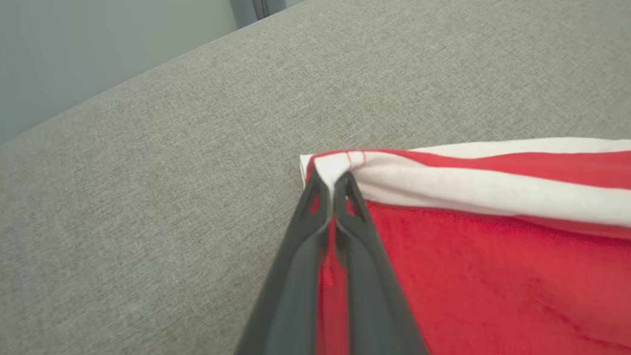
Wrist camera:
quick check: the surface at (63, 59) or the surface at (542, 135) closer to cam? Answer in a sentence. It's the surface at (542, 135).
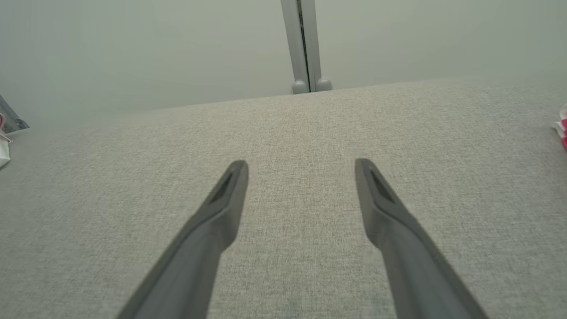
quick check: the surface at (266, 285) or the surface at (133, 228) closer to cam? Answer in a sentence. It's the surface at (266, 285).
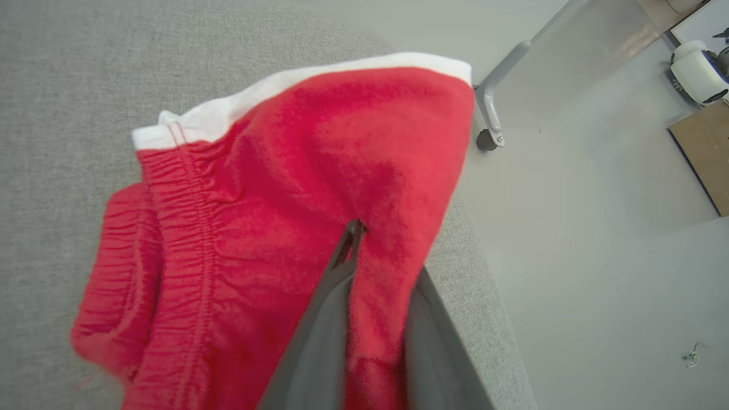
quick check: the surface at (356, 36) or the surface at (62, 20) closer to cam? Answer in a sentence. It's the surface at (62, 20).
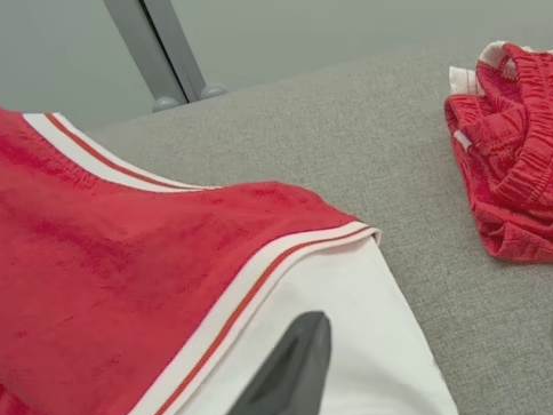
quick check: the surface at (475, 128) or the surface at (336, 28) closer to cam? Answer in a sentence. It's the surface at (475, 128).
